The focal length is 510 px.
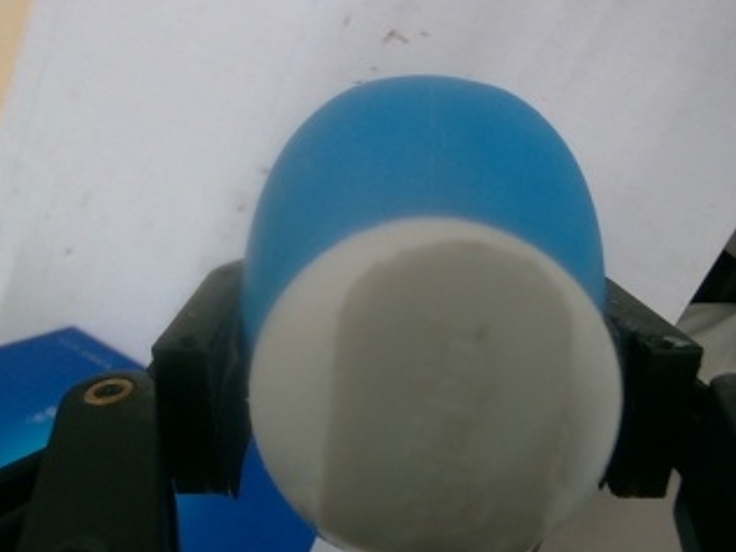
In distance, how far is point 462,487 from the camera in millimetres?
66

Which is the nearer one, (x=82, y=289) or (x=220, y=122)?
(x=220, y=122)

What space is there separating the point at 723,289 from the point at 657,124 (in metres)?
0.306

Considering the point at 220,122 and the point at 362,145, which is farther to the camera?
the point at 220,122

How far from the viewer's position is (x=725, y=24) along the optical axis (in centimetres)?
29.7

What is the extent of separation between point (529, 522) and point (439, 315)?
31mm

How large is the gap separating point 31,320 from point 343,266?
43.3 cm

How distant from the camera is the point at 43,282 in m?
0.393

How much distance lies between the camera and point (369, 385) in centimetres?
6.5

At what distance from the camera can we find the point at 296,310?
65 millimetres

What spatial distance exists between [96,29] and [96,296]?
0.197 m

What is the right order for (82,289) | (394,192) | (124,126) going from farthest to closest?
(82,289) → (124,126) → (394,192)

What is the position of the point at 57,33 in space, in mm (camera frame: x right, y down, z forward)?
(-228, -178, 361)

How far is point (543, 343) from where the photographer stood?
0.211ft

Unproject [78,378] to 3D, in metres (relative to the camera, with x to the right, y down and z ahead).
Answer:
(-0.196, 0.069, 0.334)

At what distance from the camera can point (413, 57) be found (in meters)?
0.326

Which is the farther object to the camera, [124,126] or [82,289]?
[82,289]

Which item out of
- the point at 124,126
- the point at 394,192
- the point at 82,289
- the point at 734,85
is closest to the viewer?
the point at 394,192

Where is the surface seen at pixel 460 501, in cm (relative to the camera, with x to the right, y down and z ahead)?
(1.2, 3.0, 6.6)

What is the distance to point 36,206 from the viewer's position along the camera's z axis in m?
0.384

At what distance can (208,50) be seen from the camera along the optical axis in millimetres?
346

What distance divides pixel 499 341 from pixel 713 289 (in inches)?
22.68

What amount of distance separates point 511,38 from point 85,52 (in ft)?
0.979
